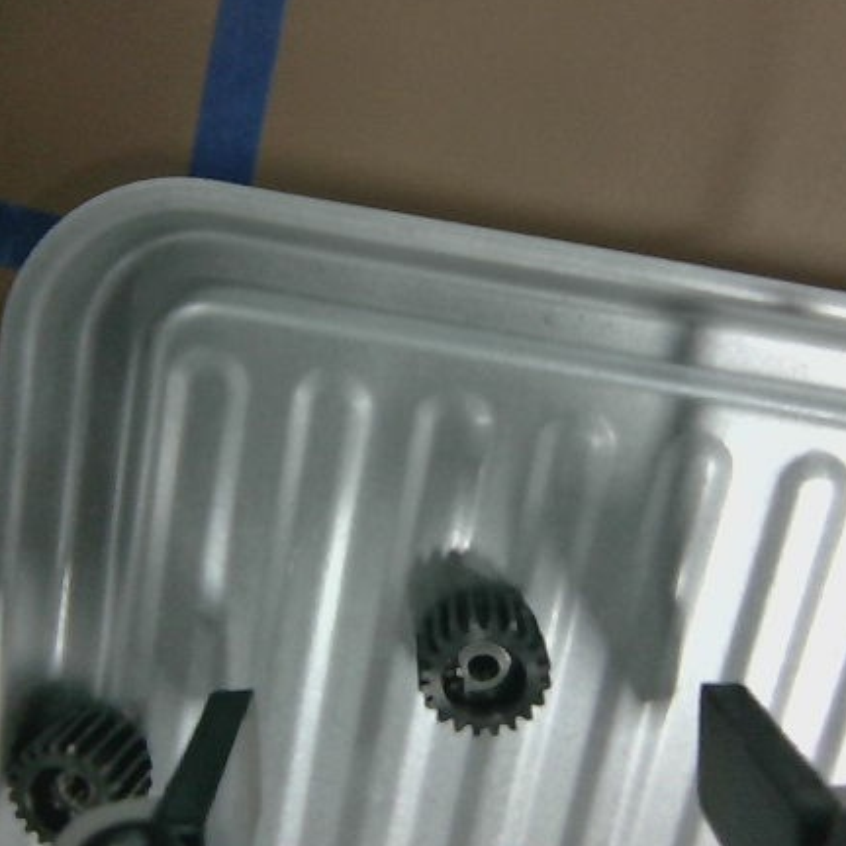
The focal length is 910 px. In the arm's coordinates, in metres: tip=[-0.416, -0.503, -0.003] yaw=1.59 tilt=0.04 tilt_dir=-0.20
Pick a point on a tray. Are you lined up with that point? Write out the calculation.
Tray: pixel (365, 298)
Where the gripper would land: (474, 720)
Error right in the picture: about -0.017 m
Error up in the picture: about 0.075 m
Picture right, in the arm's axes = (cos(yaw), sin(yaw)) = (cos(1.59), sin(1.59)) = (-0.019, 1.000)
Picture up, in the arm's axes = (-sin(yaw), cos(yaw)) = (-1.000, -0.019)
Move = error right * picture right + error up * picture up = -0.017 * (-0.019, 1.000) + 0.075 * (-1.000, -0.019) = (-0.075, -0.018) m
New position = tip + move = (-0.416, -0.503) + (-0.075, -0.018) = (-0.491, -0.521) m
Distance to move = sqrt((-0.075)^2 + (-0.018)^2) = 0.077 m
Lined up (within 0.02 m)? 0.077 >= 0.02, so no
